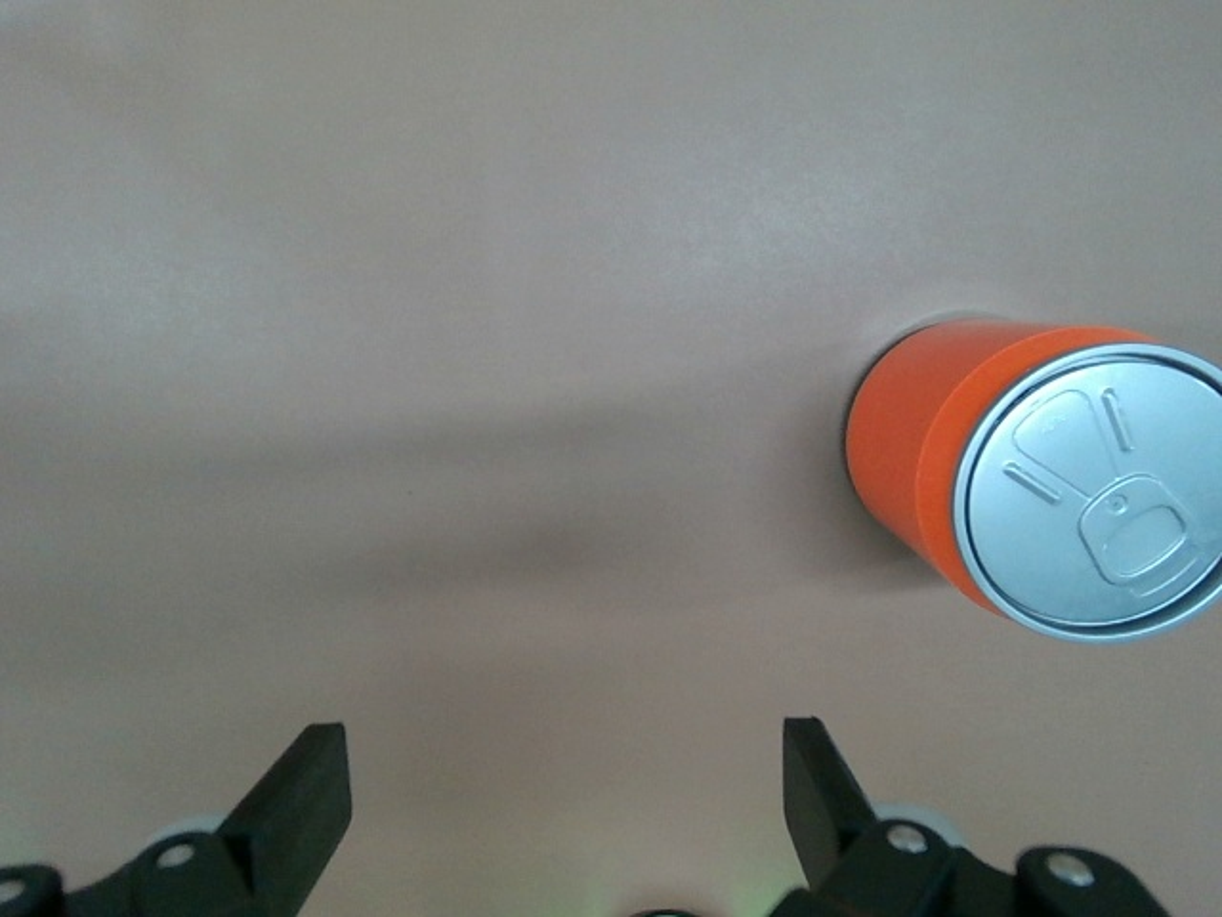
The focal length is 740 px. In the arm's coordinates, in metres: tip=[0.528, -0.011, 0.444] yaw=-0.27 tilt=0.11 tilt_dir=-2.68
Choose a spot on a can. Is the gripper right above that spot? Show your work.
Can: at (1041, 459)
Going straight down, the gripper lands at: (642, 429)
Gap right in the image: about 0.219 m
Gap up in the image: about 0.014 m, ignoring height (the point only appears below the landing spot because of the viewpoint)
Image right, in the arm's axes = (cos(yaw), sin(yaw)) = (cos(-0.27), sin(-0.27)) = (0.964, -0.267)
Image up, in the arm's axes = (-sin(yaw), cos(yaw)) = (0.267, 0.964)
Move = gap right * image right + gap up * image up = 0.219 * (0.964, -0.267) + 0.014 * (0.267, 0.964) = (0.215, -0.045) m
Target = tip + move = (0.528, -0.011) + (0.215, -0.045) = (0.743, -0.056) m
Distance to move = sqrt(0.215^2 + (-0.045)^2) = 0.220 m
Lined up (within 0.02 m)? 0.220 >= 0.02, so no
